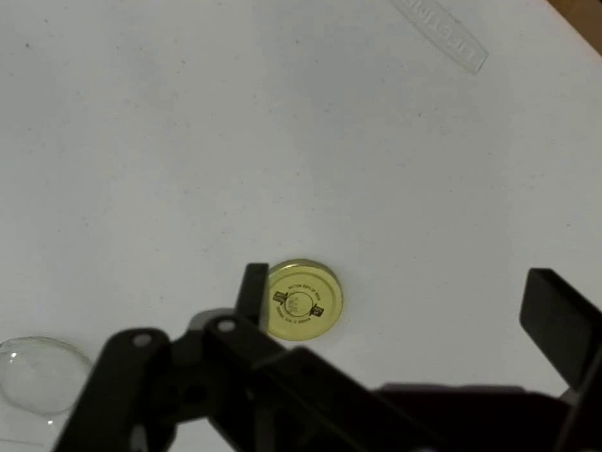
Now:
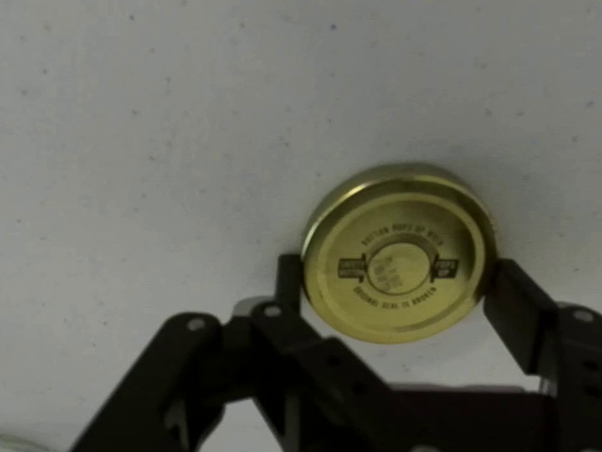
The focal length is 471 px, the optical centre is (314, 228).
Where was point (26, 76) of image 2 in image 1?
[192, 182]
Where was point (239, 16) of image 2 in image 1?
[284, 189]
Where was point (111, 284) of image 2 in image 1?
[176, 275]
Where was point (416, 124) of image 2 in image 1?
[335, 247]
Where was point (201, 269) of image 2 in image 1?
[222, 280]
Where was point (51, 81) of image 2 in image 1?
[201, 187]
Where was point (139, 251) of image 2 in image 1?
[198, 264]
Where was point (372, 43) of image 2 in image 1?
[328, 213]
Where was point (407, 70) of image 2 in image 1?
[338, 227]
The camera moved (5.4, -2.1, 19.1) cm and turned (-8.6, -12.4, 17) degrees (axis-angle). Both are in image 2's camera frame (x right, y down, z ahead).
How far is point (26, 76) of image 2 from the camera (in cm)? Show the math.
In image 1: (192, 182)
Lens distortion: small
Without the rotation = (192, 182) rotated by (8.6, 12.4, -17) degrees = (276, 135)
Disparity in x = 276 - 26 = 250 px
Pixels from centre = 276 - 314 = -38 px
Depth = (focal length × move right - pixels from centre × move ahead) / disparity = (471 × 5.4 - (-38) × 19.1) / 250 = (2543.4 - (-725.8)) / 250 = 3269.2 / 250 = 13.1 cm
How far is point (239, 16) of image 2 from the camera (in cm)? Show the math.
In image 1: (284, 189)
Lens distortion: small
Without the rotation = (284, 189) rotated by (8.6, 12.4, -17) degrees = (364, 112)
Disparity in x = 364 - 239 = 125 px
Pixels from centre = 364 - 314 = 50 px
Depth = (focal length × move right - pixels from centre × move ahead) / disparity = (471 × 5.4 - 50 × 19.1) / 125 = (2543.4 - 955) / 125 = 1588.4 / 125 = 12.7 cm
